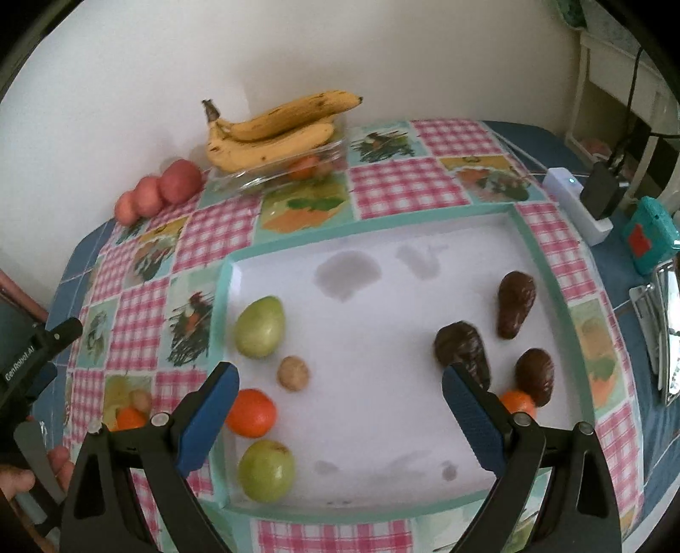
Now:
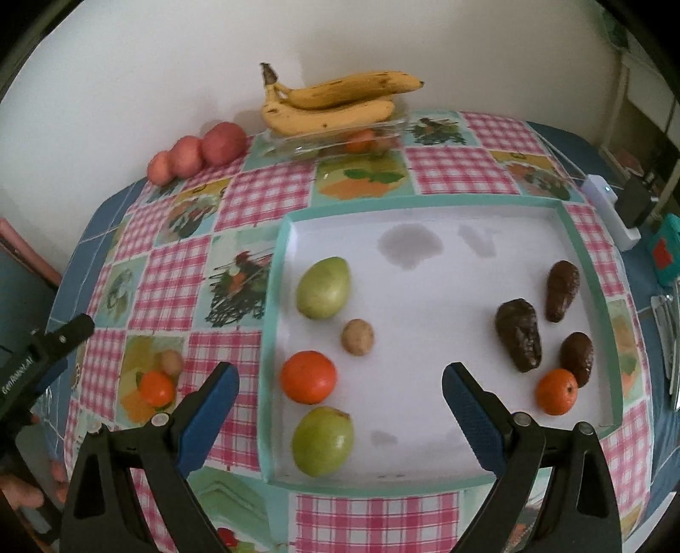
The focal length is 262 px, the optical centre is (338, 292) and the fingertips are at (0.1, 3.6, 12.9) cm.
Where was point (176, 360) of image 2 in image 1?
[145, 398]
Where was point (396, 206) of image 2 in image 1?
[332, 236]
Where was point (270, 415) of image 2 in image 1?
[222, 447]
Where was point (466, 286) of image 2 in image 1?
[405, 311]
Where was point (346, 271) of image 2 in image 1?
[280, 309]
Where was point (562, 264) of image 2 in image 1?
[513, 275]
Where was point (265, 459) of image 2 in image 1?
[219, 487]
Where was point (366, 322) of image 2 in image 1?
[300, 358]
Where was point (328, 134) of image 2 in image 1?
[269, 165]
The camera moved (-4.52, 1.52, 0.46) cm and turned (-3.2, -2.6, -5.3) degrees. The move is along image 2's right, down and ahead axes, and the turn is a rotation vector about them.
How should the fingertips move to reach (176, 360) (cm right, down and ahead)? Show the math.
In image 1: (145, 398)
Lens distortion: too large to triangulate
Depth ≈ 21.0 cm
Right of the camera ≈ -15.6 cm
Down from the camera ≈ 6.6 cm
From the fingertips = (right, down, depth) - fingertips = (-15.6, 6.6, 21.0) - (0.1, 3.6, 12.9) = (-15.7, 3.0, 8.1) cm
Between the fingers? no
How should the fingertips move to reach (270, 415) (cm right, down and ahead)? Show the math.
In image 1: (222, 447)
Lens distortion: too large to triangulate
Depth ≈ 17.3 cm
Right of the camera ≈ -5.0 cm
Down from the camera ≈ 9.1 cm
From the fingertips = (right, down, depth) - fingertips = (-5.0, 9.1, 17.3) - (0.1, 3.6, 12.9) = (-5.1, 5.5, 4.4) cm
Between the fingers? no
